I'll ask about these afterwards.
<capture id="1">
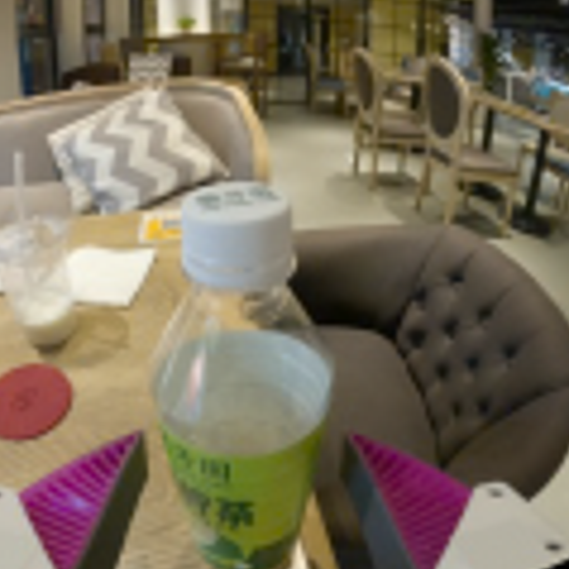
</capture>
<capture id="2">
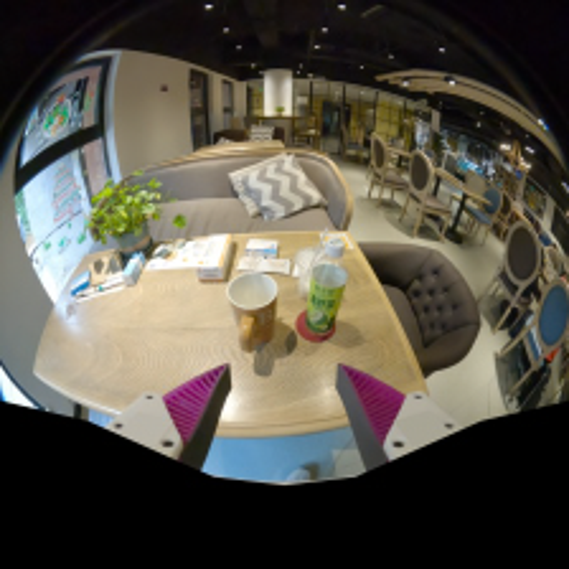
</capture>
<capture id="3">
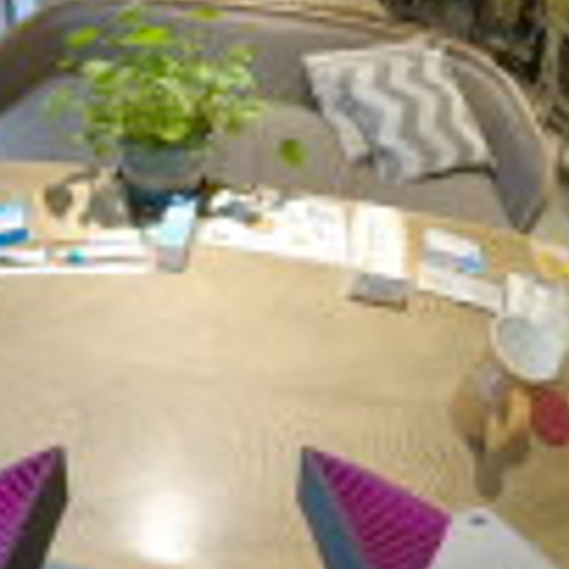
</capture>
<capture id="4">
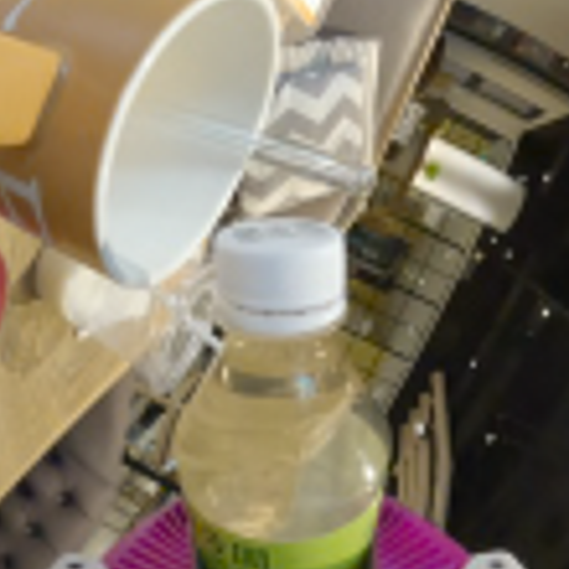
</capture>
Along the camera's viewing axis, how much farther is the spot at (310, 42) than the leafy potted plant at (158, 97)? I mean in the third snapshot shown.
893 mm
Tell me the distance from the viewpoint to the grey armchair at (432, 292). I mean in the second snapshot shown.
788 mm
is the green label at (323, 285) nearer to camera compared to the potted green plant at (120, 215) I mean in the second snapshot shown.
Yes
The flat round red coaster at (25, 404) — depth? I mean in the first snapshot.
297 mm
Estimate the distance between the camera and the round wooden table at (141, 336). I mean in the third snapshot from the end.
438 mm
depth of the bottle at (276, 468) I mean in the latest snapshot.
87 mm
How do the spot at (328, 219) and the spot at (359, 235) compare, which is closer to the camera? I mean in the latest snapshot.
The spot at (328, 219)
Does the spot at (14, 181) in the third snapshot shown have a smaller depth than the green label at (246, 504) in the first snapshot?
No
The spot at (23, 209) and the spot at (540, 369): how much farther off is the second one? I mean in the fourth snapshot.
3367 mm
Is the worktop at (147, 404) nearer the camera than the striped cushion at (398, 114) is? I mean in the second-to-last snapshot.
Yes
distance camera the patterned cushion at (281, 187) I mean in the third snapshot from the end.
1269 mm
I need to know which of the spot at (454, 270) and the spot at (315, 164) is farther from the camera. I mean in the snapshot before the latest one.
The spot at (315, 164)
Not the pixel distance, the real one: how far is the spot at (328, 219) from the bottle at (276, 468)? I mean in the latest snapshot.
1363 mm
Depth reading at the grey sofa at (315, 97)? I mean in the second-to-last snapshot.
1496 mm
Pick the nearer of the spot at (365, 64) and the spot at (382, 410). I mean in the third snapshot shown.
The spot at (382, 410)
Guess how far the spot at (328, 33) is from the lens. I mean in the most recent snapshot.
1212 mm
